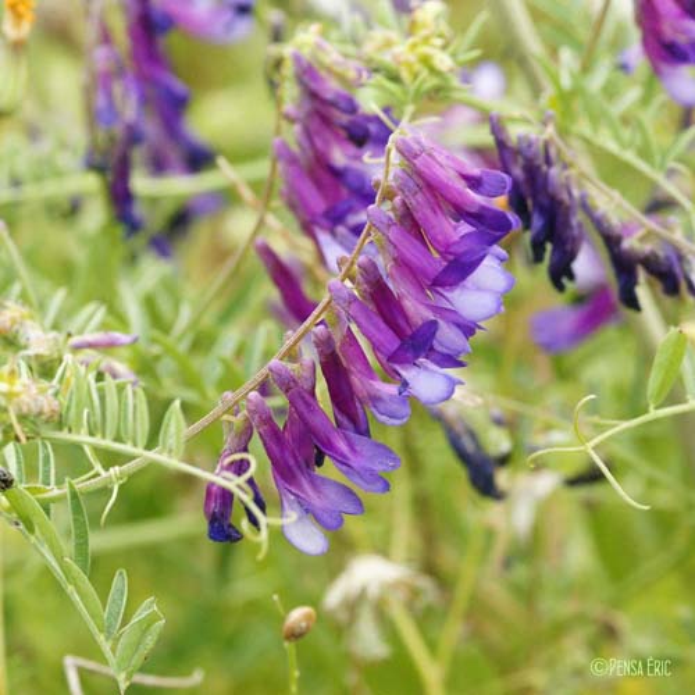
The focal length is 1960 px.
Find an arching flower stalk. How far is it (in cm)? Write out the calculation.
Pixel: (374, 309)
Edge pixels: (307, 551), (420, 138)
Size in pixels = √((420 − 307)² + (551 − 138)²) = 428 px
Real size ≈ 4.3 cm
Distance = focal length × real size ÷ size in pixels = 1960 × 4.3 ÷ 428 = 19.7 cm
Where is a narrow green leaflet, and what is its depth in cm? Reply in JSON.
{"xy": [78, 528], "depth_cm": 19.4}
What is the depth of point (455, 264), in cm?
19.4
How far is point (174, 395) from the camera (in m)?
0.256
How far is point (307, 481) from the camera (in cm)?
19.8
